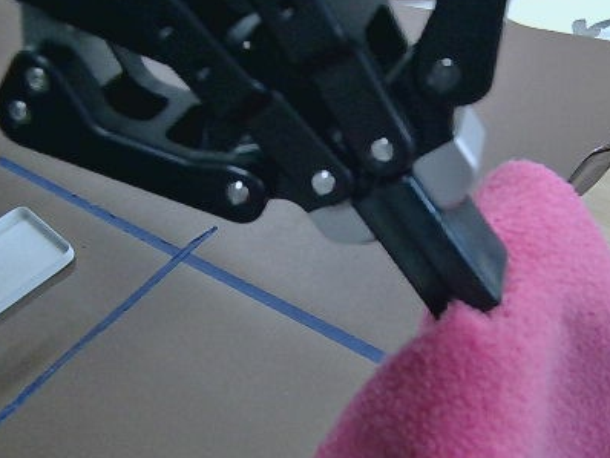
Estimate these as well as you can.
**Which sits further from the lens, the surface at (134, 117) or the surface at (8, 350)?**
the surface at (8, 350)

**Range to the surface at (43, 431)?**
19.5 inches

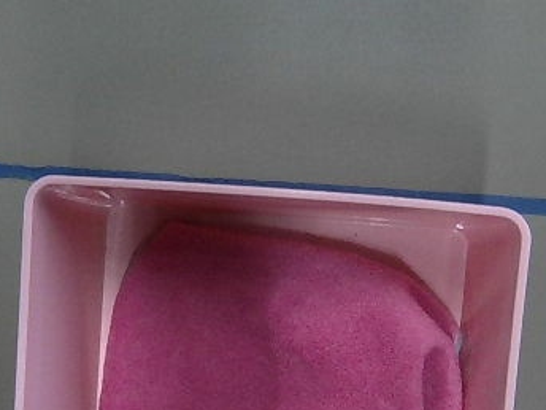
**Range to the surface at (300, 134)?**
18.0 inches

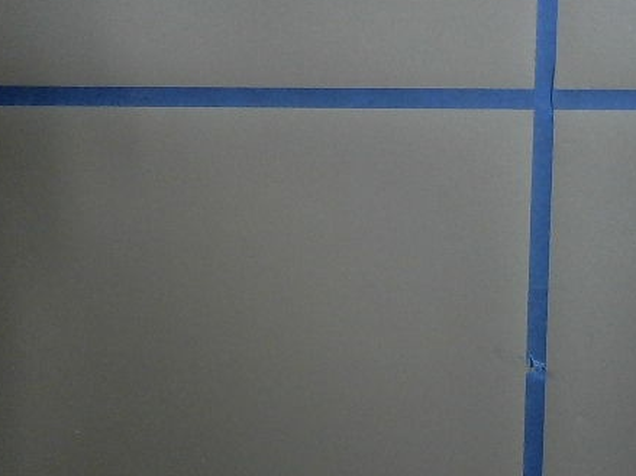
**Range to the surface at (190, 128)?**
13.4 inches

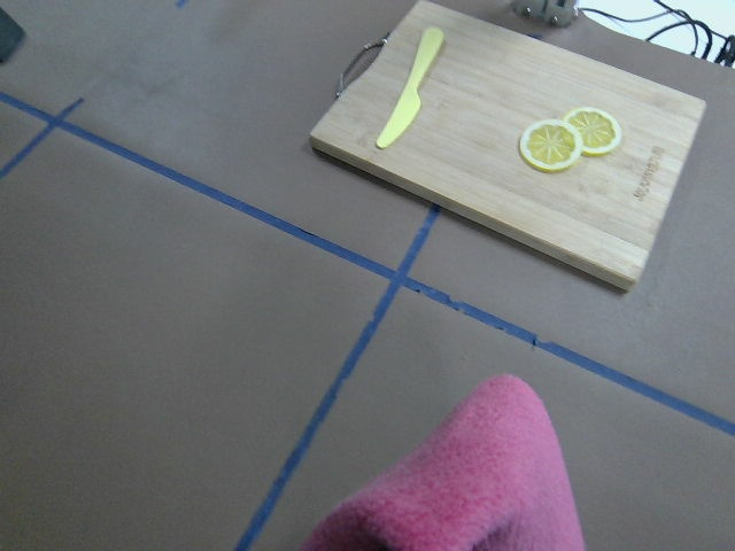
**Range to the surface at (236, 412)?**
16.3 inches

